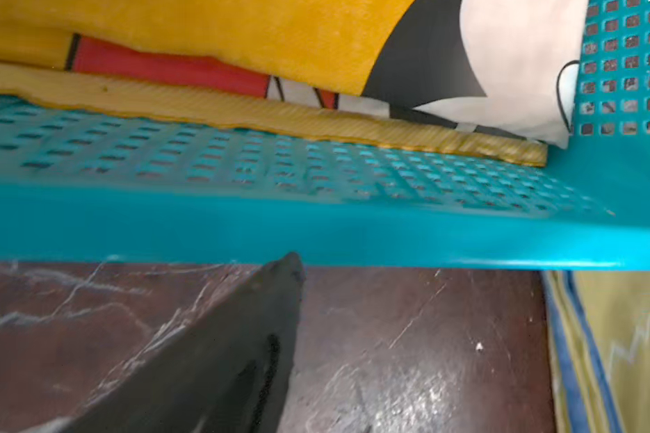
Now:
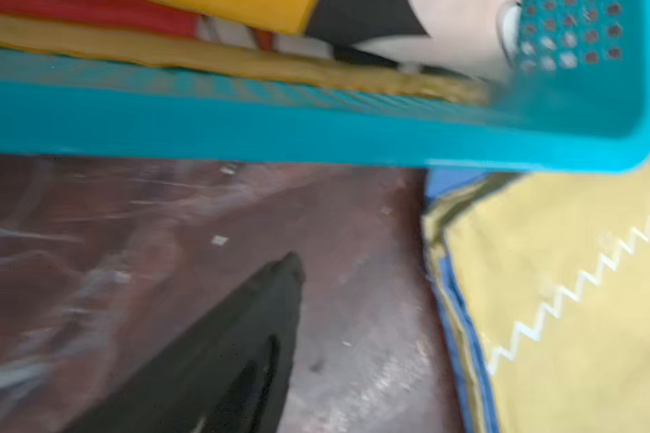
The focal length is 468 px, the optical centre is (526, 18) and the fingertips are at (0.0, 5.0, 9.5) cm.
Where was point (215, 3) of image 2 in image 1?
[284, 65]
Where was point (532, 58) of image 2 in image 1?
[591, 121]
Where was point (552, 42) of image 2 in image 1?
[612, 106]
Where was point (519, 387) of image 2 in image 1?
out of view
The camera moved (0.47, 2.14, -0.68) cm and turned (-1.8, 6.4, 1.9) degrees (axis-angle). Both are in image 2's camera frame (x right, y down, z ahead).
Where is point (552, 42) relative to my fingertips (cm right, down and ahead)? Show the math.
Same point in image 1: (612, 106)
Lens distortion: small, but non-square pixels can throw off triangulation
Depth by eye ≈ 25.4 cm
Right of the camera = (x - centre x) * depth / focal length = (552 - 526) * 25.4 / 468 = 1.4 cm
Down from the camera = (y - centre y) * depth / focal length = (42 - 18) * 25.4 / 468 = 1.3 cm
From the fingertips = (right, down, depth) - fingertips = (1.4, 1.3, 25.4) - (0.0, 5.0, 9.5) = (1.4, -3.7, 15.9) cm
Is that point where the fingertips would close? no
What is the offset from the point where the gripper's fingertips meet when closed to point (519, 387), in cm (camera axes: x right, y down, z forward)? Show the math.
Same point in image 1: out of view, so can't triangulate
Depth by eye ≈ 24.3 cm
Right of the camera ≈ -0.4 cm
Down from the camera ≈ 18.0 cm
From the fingertips = (right, down, depth) - fingertips = (-0.4, 18.0, 24.3) - (0.0, 5.0, 9.5) = (-0.4, 13.0, 14.8) cm
Is that point where the fingertips would close? no
